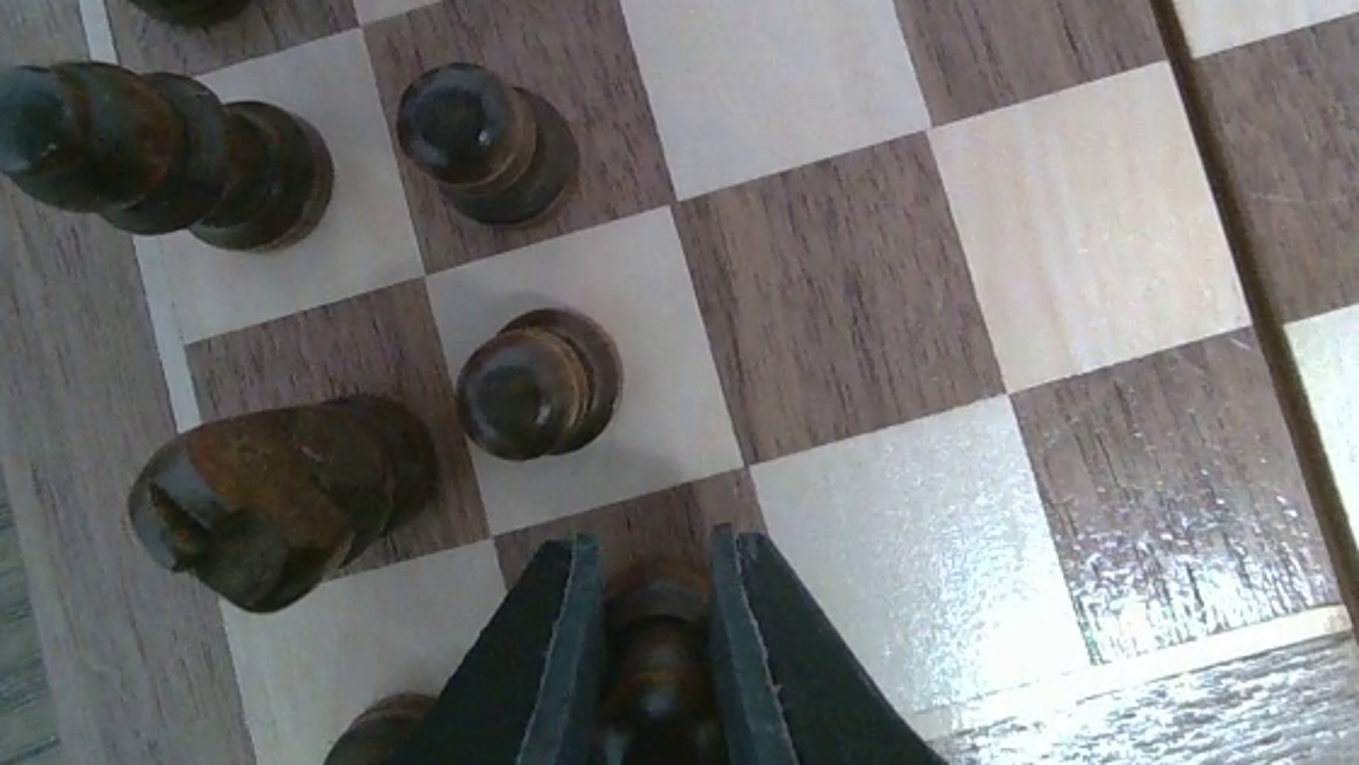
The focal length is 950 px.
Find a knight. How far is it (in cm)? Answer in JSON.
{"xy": [265, 495], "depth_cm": 7.4}
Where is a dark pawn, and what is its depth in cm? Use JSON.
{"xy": [660, 705], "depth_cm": 8.3}
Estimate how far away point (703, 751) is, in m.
0.083
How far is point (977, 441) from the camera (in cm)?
10.4
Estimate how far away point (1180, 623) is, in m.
0.102
